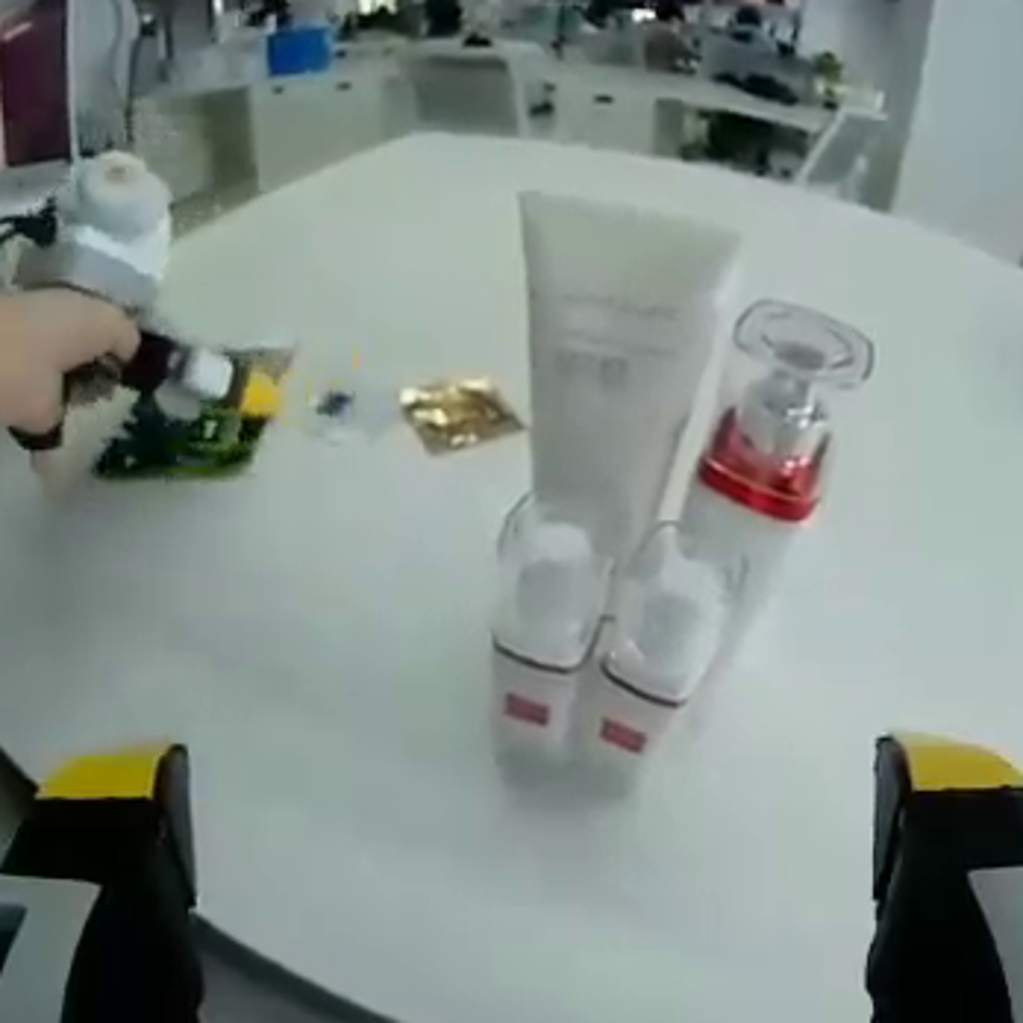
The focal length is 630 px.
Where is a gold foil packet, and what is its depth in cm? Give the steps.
Pixel: (454, 415)
Edges: (411, 424), (505, 401)
Apparent span = sqrt((505 - 411)^2 + (424 - 401)^2) = 97 px
Real span ≈ 6.3 cm
Distance from the camera = focal length * real span / apparent span = 630 * 6.3 / 97 = 40.9 cm
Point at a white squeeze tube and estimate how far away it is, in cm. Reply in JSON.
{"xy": [630, 283], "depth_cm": 16.1}
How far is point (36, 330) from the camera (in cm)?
20.6
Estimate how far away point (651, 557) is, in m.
0.16
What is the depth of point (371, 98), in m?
2.19
